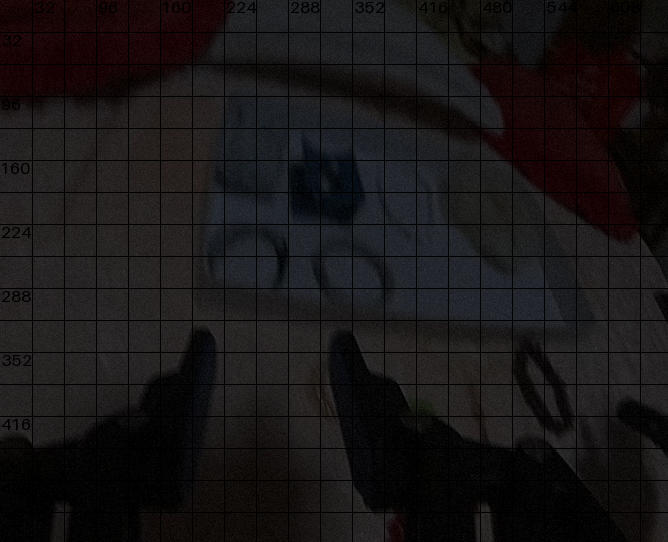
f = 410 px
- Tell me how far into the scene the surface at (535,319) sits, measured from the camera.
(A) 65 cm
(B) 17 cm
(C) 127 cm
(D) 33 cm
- D
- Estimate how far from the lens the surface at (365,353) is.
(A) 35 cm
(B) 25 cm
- B
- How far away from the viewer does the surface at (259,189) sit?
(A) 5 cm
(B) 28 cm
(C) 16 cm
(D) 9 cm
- B
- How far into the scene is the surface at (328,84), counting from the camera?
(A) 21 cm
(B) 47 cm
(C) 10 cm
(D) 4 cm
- B
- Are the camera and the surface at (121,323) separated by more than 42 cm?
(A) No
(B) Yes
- A
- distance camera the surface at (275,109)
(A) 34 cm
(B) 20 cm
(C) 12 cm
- A
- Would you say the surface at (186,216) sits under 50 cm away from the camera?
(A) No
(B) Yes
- B
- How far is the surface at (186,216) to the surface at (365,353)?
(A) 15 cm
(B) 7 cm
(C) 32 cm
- A
